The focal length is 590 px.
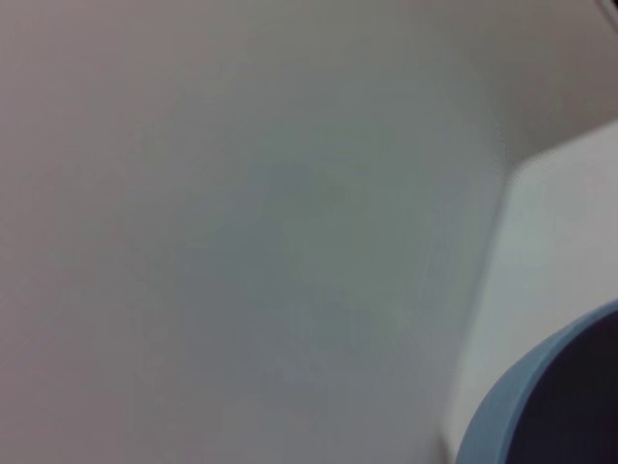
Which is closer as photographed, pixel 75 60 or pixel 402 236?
pixel 75 60

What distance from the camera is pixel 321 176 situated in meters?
0.515

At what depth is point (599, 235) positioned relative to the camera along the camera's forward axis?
552mm

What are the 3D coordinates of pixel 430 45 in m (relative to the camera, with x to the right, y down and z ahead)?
(0.137, -0.203, 0.636)

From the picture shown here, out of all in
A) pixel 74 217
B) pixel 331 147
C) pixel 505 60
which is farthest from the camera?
pixel 505 60

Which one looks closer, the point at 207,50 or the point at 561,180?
the point at 207,50

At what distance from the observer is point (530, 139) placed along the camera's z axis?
2.451ft

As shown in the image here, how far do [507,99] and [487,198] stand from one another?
0.452ft

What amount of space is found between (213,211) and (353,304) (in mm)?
156

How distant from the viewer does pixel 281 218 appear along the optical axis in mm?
481

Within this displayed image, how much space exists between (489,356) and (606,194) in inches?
7.78

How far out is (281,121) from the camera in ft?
1.631

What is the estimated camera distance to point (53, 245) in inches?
14.64

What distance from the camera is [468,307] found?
24.09 inches

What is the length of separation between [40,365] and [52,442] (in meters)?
0.044

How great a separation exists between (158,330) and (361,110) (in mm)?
285

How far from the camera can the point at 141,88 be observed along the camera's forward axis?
0.423 meters

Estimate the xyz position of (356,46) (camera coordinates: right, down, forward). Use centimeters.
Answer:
(5.1, -17.8, 56.0)

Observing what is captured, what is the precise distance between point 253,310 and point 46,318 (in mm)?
149

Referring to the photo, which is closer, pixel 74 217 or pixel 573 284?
pixel 74 217

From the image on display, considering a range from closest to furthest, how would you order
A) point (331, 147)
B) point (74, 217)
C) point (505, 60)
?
point (74, 217)
point (331, 147)
point (505, 60)

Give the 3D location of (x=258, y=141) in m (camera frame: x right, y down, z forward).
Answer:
(-0.036, -0.076, 0.479)

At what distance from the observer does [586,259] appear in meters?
0.544
